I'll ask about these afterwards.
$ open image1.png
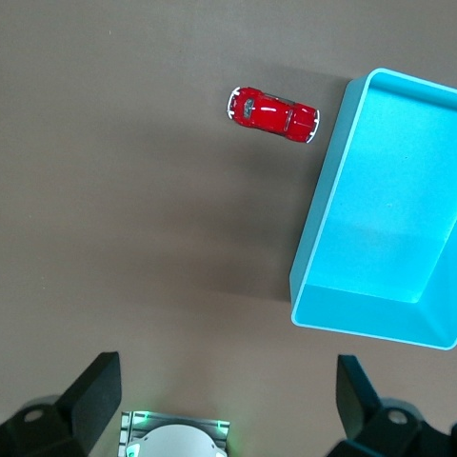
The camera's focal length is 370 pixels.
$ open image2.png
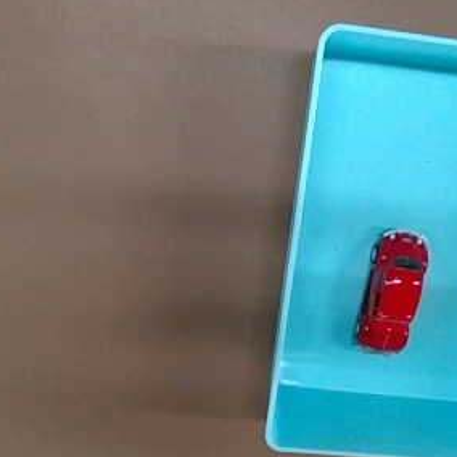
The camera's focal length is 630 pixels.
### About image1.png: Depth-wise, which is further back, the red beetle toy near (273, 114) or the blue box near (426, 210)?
The blue box

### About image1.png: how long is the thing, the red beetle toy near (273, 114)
11.6 centimetres

